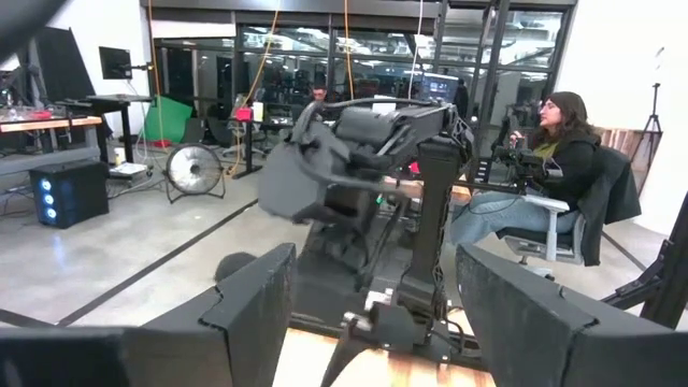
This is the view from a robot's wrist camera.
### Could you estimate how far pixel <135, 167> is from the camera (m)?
4.00

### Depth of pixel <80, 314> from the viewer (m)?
1.92

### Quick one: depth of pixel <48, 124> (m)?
2.85

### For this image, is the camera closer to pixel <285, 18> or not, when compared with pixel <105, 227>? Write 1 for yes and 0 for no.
0

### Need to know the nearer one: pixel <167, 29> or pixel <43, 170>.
pixel <43, 170>

